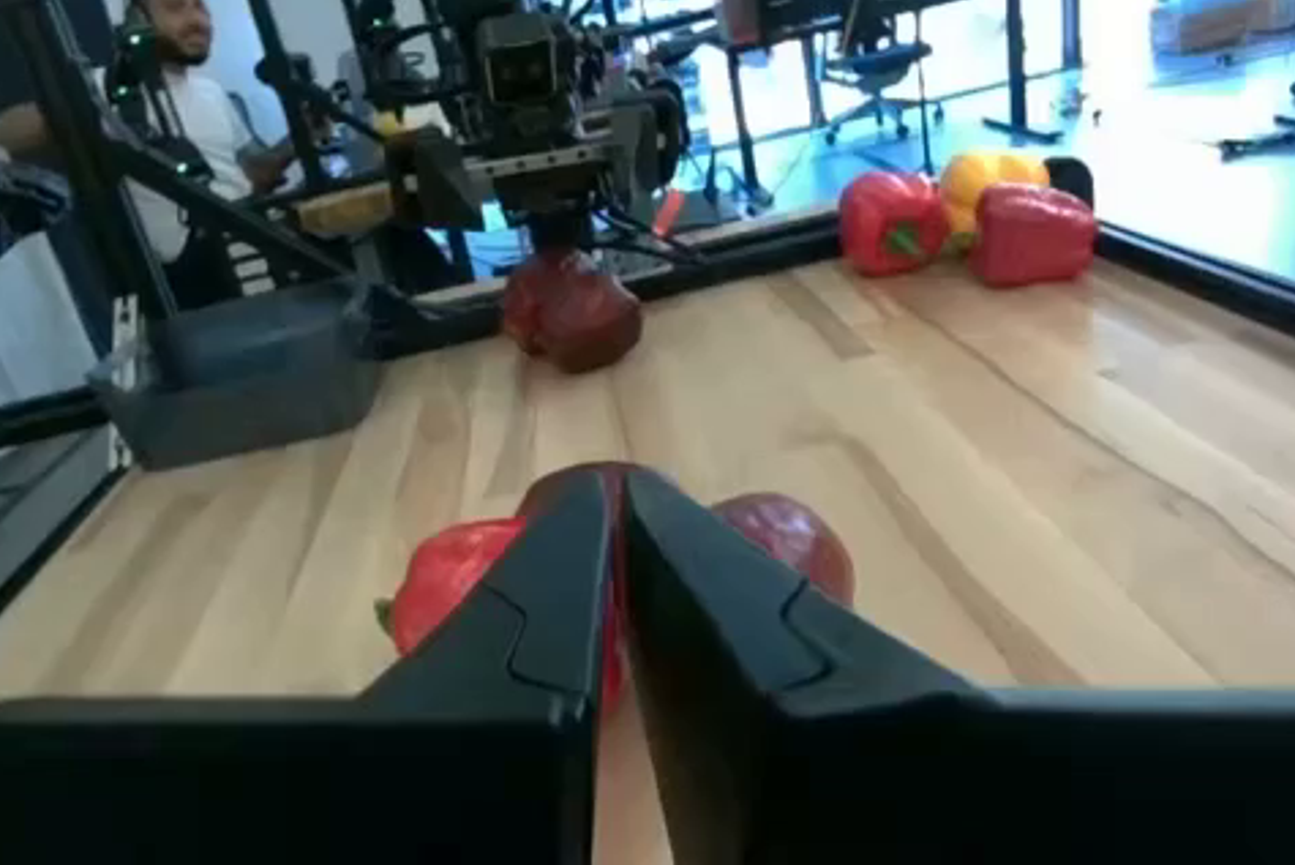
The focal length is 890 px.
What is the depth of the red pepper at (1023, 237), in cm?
57.3
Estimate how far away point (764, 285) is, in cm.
72.9
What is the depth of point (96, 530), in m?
0.589
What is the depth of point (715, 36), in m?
3.819
